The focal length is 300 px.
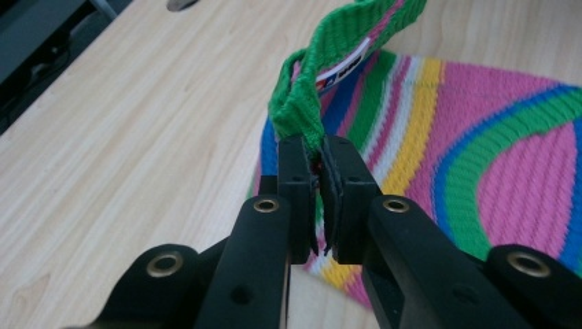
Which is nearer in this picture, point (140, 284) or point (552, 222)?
point (140, 284)

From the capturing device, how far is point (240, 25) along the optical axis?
0.299 m

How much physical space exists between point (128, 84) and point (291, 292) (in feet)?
0.850

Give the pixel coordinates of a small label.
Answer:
[342,70]

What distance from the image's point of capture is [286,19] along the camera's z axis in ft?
0.936

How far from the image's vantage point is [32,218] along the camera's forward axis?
0.240 meters

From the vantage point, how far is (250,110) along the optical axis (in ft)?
0.782

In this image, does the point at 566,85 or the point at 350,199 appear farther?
the point at 566,85

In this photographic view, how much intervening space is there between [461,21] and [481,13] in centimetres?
1.6

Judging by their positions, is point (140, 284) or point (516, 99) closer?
point (140, 284)

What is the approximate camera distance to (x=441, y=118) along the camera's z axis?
7.47 inches

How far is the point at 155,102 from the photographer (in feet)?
0.895

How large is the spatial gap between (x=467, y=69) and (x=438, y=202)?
104 millimetres

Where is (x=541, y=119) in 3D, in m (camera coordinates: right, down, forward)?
(0.146, -0.026, 0.172)

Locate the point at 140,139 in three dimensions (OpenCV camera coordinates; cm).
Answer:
(-12.9, -2.2, 25.4)

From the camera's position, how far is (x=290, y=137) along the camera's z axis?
112 millimetres

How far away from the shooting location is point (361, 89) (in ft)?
0.711

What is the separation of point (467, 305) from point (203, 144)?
0.695ft
